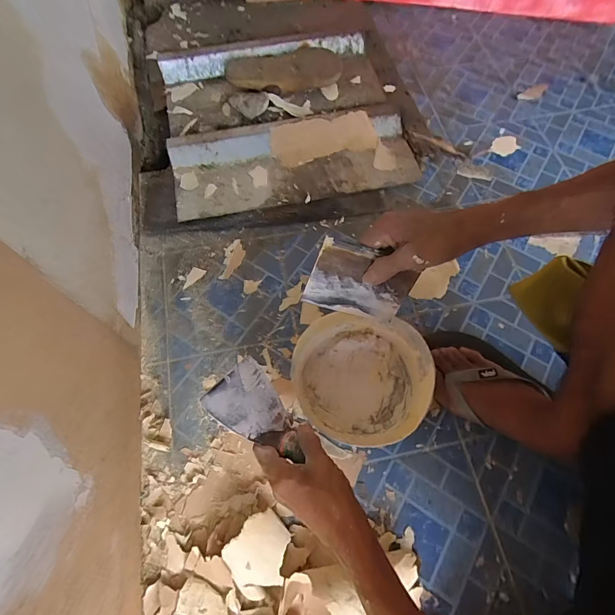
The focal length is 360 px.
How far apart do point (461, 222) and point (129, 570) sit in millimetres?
530

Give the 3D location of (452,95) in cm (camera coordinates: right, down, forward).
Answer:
(34.2, -49.9, 83.7)

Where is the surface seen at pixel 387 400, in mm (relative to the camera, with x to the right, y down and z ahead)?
(118, 136, 522)

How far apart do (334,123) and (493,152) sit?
33.7 cm

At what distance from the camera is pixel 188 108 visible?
76.4 cm

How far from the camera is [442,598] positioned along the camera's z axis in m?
0.432

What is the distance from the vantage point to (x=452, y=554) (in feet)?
1.475

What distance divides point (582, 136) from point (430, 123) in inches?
12.91

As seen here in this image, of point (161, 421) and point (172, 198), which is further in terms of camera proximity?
point (172, 198)

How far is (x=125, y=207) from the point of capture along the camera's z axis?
599mm

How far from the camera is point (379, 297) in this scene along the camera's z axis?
42.1 centimetres

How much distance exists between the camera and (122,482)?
43.8cm

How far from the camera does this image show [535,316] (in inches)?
16.40

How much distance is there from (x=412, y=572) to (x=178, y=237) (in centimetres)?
60.6

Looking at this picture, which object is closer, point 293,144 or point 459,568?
point 459,568

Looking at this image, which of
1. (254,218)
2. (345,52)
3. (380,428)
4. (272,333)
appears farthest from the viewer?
(345,52)

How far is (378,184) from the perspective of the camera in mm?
684

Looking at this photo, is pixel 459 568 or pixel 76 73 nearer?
pixel 459 568

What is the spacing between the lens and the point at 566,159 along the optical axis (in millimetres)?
741

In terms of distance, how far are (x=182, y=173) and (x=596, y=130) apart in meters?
0.889

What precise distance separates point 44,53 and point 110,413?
17.69 inches

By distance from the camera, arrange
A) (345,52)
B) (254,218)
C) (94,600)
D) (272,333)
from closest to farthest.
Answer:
(94,600) < (272,333) < (254,218) < (345,52)

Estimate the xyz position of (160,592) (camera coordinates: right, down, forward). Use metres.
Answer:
(-0.176, 0.341, 0.427)
